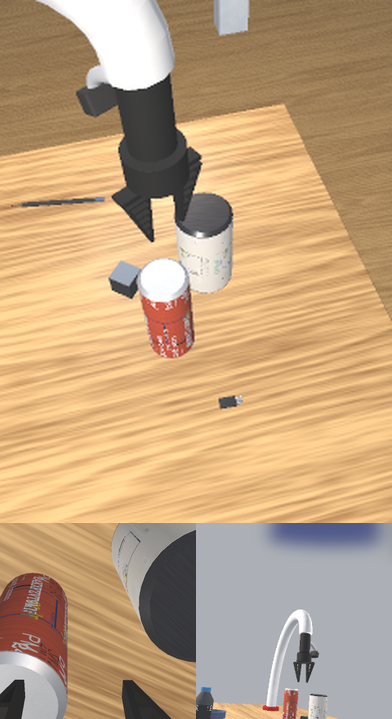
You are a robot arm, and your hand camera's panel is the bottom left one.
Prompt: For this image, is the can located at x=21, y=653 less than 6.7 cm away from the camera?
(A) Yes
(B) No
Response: B

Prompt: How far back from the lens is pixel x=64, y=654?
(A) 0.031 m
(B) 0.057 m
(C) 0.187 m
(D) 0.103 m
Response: C

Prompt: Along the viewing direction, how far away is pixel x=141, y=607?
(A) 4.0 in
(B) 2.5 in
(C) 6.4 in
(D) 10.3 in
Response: C

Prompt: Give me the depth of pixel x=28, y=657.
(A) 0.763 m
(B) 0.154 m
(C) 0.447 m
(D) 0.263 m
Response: B

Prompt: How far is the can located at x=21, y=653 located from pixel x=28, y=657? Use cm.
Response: 0.3 cm

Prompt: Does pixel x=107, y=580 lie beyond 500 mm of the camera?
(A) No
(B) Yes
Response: A

